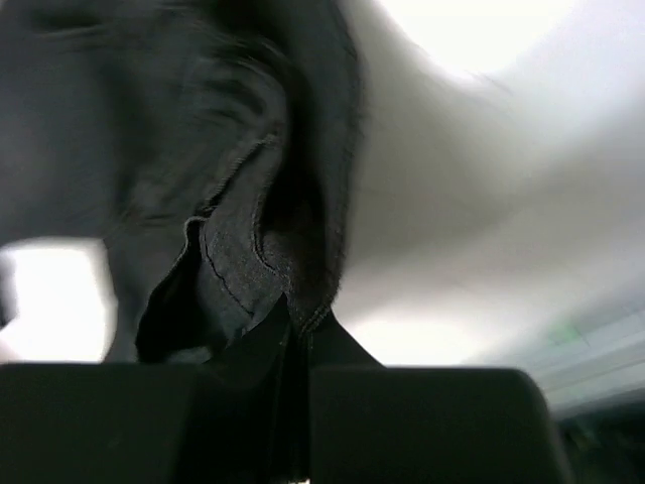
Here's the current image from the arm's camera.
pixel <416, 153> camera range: 0.20 m
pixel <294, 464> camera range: 0.08 m
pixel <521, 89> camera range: 0.16 m
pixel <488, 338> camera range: 0.24 m
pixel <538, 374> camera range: 0.23 m
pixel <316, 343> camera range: 0.09 m
